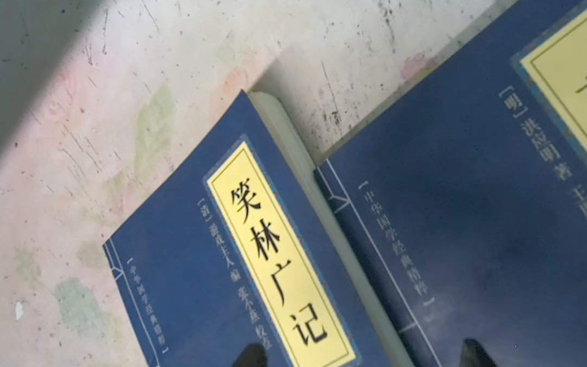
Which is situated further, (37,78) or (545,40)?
(37,78)

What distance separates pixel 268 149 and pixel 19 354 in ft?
0.822

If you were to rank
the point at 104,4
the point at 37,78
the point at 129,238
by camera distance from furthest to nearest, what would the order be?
1. the point at 37,78
2. the point at 104,4
3. the point at 129,238

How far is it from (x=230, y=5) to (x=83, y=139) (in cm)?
13.0

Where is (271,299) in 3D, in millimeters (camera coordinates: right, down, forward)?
(-7, 44, 159)

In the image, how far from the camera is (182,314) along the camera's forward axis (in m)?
0.190

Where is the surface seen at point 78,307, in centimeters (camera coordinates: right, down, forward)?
(-12.8, 6.9, 25.9)

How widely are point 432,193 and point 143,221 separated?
0.146 metres

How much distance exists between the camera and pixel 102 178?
0.801 ft

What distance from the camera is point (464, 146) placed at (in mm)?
118

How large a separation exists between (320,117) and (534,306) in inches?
4.13

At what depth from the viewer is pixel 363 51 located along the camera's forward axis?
0.492ft

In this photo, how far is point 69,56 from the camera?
0.258 meters

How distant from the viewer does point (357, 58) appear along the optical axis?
15.2 centimetres

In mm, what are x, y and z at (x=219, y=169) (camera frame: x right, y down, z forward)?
(-31, -6, 171)

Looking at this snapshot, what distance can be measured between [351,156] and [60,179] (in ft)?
0.692

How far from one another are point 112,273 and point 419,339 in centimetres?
16.7

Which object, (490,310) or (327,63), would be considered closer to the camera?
(490,310)

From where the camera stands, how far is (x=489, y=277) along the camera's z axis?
116mm

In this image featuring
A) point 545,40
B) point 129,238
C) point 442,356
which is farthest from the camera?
point 129,238

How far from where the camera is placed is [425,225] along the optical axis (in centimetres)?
12.7

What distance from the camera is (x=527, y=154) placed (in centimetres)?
10.7
